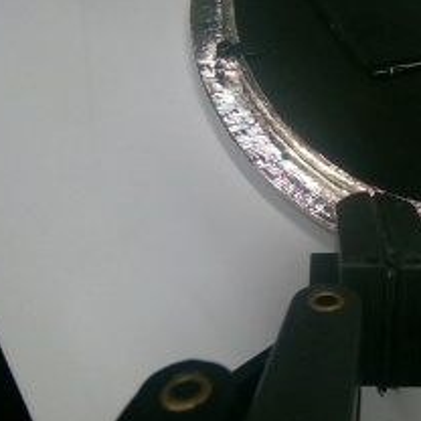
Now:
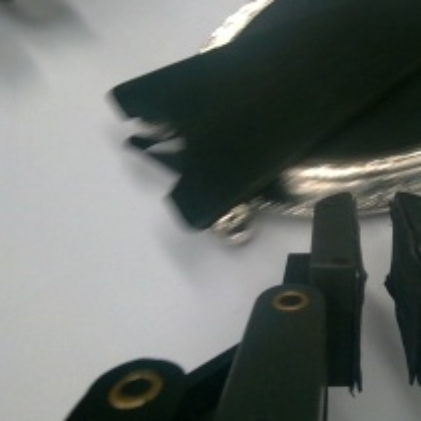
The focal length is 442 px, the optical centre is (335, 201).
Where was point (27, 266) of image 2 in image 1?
[112, 199]
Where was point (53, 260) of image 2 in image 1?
[142, 195]
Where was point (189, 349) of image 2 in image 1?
hidden
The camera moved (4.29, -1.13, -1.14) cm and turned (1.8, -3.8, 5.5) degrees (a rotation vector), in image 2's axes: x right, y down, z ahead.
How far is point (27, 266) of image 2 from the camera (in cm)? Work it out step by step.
Same point in image 1: (112, 199)
Lens distortion: small
With the camera's turn undone = (112, 199) rotated by (-1.8, 3.8, -5.5) degrees = (149, 232)
Shift in x = 149 - 27 = 122 px
Pixels from centre = 149 - 335 = -186 px
Depth = (focal length × move right - pixels from centre × move ahead) / shift = (442 × 4.29 - (-186) × (-1.14)) / 122 = (1896.18 - 212.04) / 122 = 1684.14 / 122 = 13.8 cm
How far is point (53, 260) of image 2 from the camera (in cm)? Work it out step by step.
Same point in image 1: (142, 195)
Lens distortion: small
With the camera's turn undone = (142, 195) rotated by (-1.8, 3.8, -5.5) degrees = (177, 226)
Shift in x = 177 - 53 = 124 px
Pixels from centre = 177 - 335 = -158 px
Depth = (focal length × move right - pixels from centre × move ahead) / shift = (442 × 4.29 - (-158) × (-1.14)) / 124 = (1896.18 - 180.12) / 124 = 1716.06 / 124 = 13.8 cm
